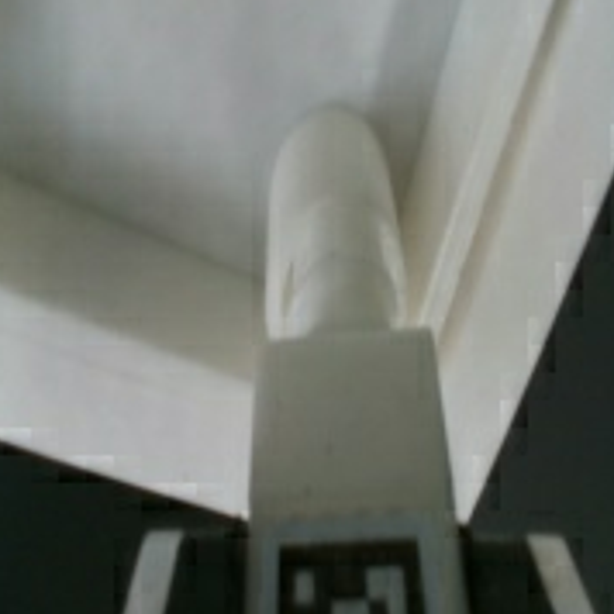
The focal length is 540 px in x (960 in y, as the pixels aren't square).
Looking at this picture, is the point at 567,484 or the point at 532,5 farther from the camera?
the point at 567,484

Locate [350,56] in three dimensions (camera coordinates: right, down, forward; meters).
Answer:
(0.011, -0.035, 0.134)

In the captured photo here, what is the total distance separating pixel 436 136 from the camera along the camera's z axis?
137 millimetres

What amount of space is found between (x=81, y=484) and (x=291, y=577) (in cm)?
13.4

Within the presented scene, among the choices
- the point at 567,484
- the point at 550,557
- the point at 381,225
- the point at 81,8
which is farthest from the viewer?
the point at 567,484

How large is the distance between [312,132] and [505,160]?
46mm

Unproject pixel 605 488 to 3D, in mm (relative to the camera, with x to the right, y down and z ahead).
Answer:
(104, 36, 191)

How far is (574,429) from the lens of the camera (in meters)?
0.18

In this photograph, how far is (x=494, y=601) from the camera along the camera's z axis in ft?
0.23

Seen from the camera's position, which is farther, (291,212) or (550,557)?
(291,212)

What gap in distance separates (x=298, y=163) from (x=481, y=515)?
107mm

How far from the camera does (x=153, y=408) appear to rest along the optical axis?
5.39 inches

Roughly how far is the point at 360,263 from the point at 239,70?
55 mm

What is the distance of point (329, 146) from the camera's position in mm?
130

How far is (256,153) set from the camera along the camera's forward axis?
0.465ft

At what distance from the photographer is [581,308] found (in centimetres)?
16.5

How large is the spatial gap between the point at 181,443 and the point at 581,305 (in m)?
0.12

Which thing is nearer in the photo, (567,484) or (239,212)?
(239,212)

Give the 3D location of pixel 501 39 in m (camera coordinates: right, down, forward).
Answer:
(0.040, -0.031, 0.112)

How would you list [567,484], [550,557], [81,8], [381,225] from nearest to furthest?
1. [550,557]
2. [381,225]
3. [81,8]
4. [567,484]

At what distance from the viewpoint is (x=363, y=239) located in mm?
98

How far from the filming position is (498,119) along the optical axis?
11.4 centimetres
